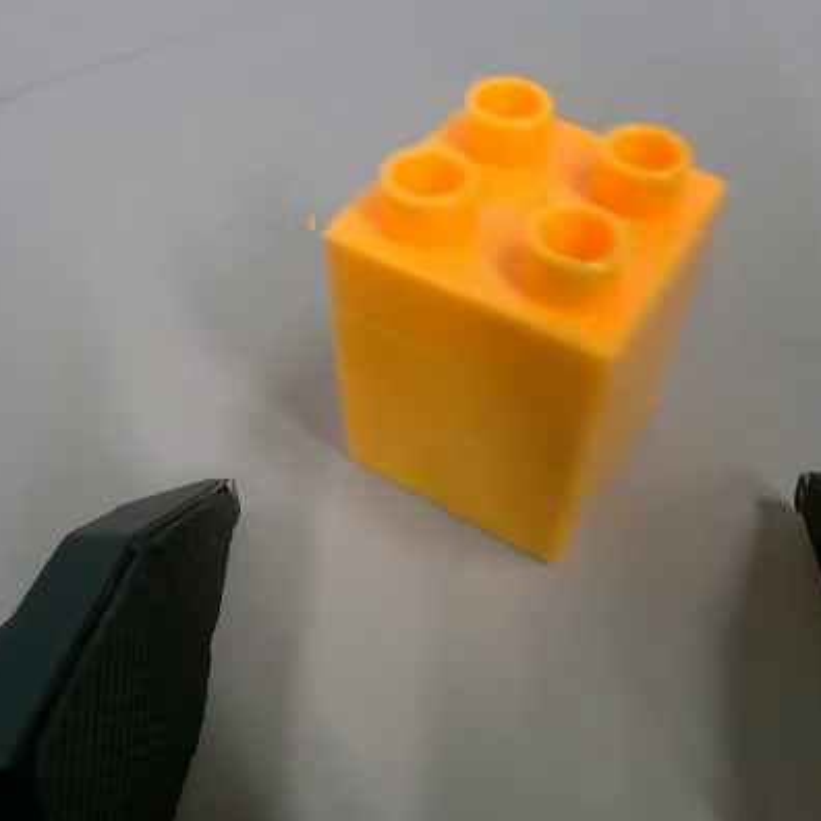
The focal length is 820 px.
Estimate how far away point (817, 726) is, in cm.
8.8
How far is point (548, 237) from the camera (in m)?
0.08
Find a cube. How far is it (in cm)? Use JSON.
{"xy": [511, 361], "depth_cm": 8.0}
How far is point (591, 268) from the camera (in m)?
0.07
